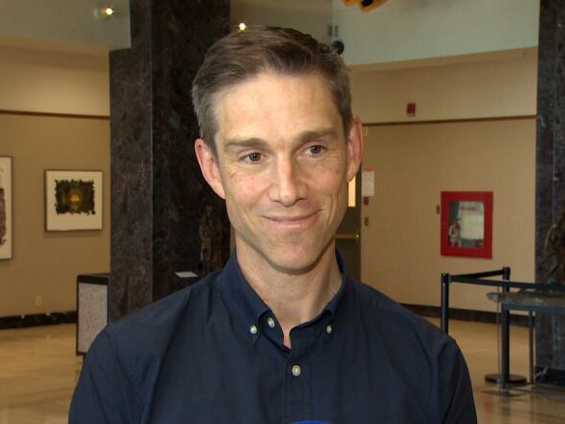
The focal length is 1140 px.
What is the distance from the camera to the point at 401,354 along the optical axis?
2.00 metres

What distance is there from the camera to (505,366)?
11.2 meters

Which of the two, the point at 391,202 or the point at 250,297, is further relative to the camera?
the point at 391,202

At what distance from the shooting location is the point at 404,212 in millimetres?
17727

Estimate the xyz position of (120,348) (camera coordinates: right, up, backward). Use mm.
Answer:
(-268, -225, -1889)

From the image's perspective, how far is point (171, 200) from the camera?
1180 centimetres

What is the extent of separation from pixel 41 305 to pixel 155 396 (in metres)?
15.0

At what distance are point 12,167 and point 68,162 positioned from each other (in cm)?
94

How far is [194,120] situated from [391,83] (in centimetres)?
631

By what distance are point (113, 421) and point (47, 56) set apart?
14.8m

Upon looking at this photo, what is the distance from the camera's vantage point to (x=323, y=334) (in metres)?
1.95

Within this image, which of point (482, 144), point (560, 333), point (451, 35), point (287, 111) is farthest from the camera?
point (482, 144)

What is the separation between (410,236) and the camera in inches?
695

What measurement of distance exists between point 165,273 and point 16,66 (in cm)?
540

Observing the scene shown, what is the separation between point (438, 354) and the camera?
6.59ft

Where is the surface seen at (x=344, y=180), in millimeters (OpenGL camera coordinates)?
(105, 54, -1928)

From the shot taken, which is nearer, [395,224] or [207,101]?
[207,101]

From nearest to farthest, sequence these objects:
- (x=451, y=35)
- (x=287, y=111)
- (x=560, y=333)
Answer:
1. (x=287, y=111)
2. (x=560, y=333)
3. (x=451, y=35)

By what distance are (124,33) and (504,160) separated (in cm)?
660

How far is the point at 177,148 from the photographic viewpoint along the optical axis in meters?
11.8

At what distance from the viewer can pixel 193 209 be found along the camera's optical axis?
39.2ft

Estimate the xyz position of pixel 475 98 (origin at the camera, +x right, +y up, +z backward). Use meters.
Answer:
(2.81, 1.66, -16.54)

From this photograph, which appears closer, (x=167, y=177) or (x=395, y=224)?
(x=167, y=177)
